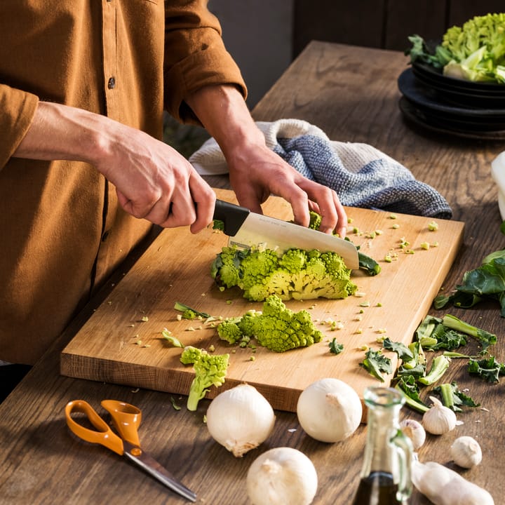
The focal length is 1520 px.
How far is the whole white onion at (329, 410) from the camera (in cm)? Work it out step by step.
Opposite edges: (296, 411), (362, 411)
Physical span across the line of sight ~ 8.1 cm
Span in pixels = 362 - 296 = 66 px
Distance = focal length * physical span / span in pixels = 1520 * 8.1 / 66 = 186.5 cm
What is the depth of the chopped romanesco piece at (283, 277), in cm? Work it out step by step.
Opposite edges: (211, 271), (351, 279)
Physical span across the line of sight ~ 20.2 cm
Span in pixels = sqrt((351 - 211)**2 + (279 - 271)**2) = 140 px
Distance = focal length * physical span / span in pixels = 1520 * 20.2 / 140 = 219.3 cm
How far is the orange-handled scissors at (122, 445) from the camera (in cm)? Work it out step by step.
Opposite edges: (65, 420), (196, 495)
Physical span across the line of sight ~ 18.6 cm
Span in pixels = sqrt((196 - 65)**2 + (495 - 420)**2) = 151 px
Distance = focal length * physical span / span in pixels = 1520 * 18.6 / 151 = 187.2 cm
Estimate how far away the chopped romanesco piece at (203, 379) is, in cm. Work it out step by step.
Opposite edges: (190, 346), (190, 411)
Physical span across the line of sight ~ 8.4 cm
Span in pixels = 411 - 346 = 65 px
Distance = focal length * physical span / span in pixels = 1520 * 8.4 / 65 = 196.4 cm
